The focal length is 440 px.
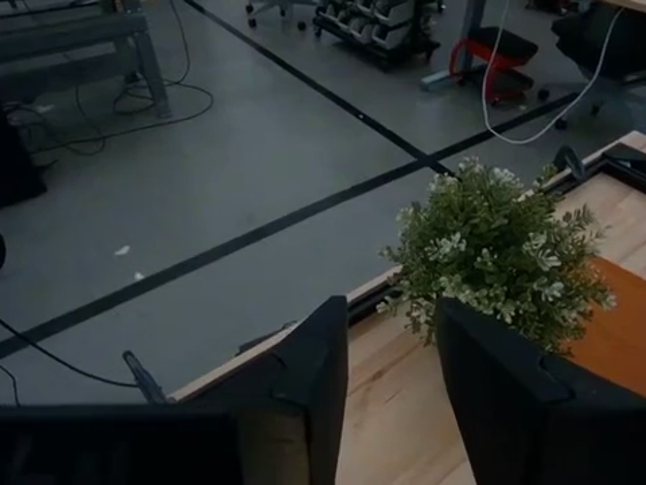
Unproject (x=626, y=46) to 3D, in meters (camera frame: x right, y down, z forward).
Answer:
(1.594, -1.030, 2.166)

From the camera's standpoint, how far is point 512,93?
2760 millimetres

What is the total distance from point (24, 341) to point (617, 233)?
1762 mm

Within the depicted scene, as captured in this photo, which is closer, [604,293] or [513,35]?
[604,293]

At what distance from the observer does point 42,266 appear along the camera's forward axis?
181.3cm

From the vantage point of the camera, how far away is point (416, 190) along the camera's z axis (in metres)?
2.124

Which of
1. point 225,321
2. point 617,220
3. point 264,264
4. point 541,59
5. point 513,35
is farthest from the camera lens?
point 541,59

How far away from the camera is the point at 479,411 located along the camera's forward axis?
0.078 metres

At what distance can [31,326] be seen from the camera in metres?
1.598

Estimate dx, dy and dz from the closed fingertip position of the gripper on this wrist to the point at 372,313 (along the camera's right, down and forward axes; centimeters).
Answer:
(4.1, 6.4, 40.6)

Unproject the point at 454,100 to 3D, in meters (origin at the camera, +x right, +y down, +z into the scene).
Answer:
(0.867, -0.935, 2.818)

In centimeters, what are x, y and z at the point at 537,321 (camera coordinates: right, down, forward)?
(16.9, 6.2, 32.9)

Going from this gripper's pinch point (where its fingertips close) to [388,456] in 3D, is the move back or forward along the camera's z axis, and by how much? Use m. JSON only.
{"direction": "forward", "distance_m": 0.290}

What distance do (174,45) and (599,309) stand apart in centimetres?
373.3

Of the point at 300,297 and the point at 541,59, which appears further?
the point at 541,59

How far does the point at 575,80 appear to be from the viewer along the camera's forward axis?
2.957 meters

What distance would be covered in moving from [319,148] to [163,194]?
33.23 inches

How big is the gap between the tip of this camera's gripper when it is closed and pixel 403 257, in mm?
285

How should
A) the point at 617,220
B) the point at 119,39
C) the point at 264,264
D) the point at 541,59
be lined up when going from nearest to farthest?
the point at 617,220, the point at 264,264, the point at 119,39, the point at 541,59

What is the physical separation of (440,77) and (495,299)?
297.5 centimetres

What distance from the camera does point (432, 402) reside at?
434 millimetres

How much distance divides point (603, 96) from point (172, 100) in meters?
2.729

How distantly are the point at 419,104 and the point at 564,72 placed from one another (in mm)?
1215

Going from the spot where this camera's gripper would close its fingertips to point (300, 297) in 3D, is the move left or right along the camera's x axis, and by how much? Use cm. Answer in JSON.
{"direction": "left", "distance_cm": 9.8}

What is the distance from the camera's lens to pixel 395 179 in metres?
2.193

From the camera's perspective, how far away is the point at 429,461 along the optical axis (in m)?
0.393

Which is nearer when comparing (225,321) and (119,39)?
(225,321)
